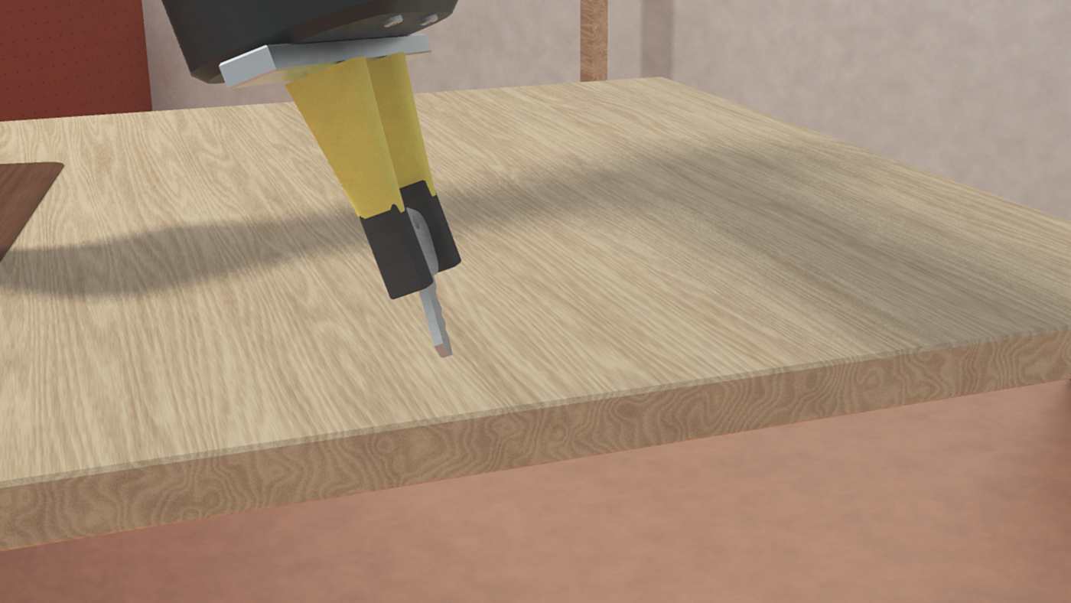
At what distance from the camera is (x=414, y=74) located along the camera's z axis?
447.0 centimetres

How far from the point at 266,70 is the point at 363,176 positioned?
0.175 ft

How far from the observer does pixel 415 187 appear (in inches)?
14.89

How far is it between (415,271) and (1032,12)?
339.8 cm

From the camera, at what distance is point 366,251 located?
2.644 feet

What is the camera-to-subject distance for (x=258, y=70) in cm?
30.0

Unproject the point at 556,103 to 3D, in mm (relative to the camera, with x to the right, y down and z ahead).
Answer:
(19, -182, 1259)

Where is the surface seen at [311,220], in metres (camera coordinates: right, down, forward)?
(-0.142, -0.051, 0.873)

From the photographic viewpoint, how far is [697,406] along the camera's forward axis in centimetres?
61.1

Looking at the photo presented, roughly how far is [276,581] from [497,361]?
1.513m

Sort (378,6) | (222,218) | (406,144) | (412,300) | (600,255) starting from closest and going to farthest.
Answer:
1. (378,6)
2. (406,144)
3. (412,300)
4. (600,255)
5. (222,218)

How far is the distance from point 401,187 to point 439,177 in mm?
608

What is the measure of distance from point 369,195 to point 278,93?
458.5 centimetres

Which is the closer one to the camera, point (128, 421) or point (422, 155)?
point (422, 155)

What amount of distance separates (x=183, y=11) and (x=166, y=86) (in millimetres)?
4983

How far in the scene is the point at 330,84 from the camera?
1.120 feet

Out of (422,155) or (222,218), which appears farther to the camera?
(222,218)

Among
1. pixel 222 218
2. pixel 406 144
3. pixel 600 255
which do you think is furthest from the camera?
pixel 222 218

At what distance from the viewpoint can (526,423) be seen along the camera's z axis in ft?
1.917

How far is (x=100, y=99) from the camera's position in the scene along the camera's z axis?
4931 mm

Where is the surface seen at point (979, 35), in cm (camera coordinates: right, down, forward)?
(113.4, -67.9, 350.3)

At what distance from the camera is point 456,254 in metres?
0.385

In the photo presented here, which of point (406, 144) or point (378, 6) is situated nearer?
point (378, 6)
